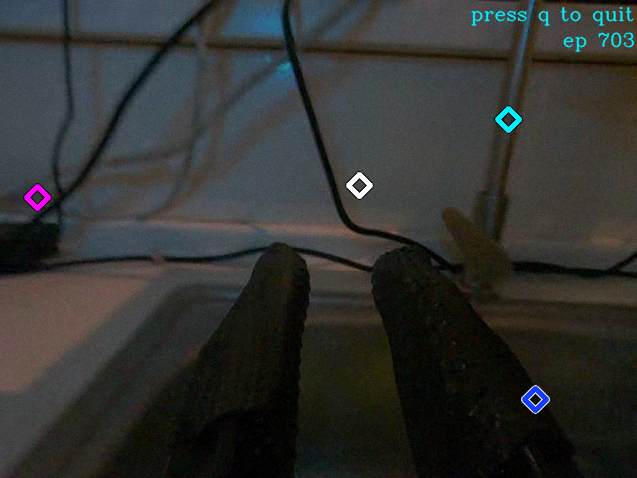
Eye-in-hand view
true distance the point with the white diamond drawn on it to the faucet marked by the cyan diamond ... 13.0cm
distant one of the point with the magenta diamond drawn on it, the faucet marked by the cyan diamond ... the point with the magenta diamond drawn on it
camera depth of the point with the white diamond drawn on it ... 35.8cm
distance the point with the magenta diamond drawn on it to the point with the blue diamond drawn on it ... 43.6cm
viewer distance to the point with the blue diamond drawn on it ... 5.9cm
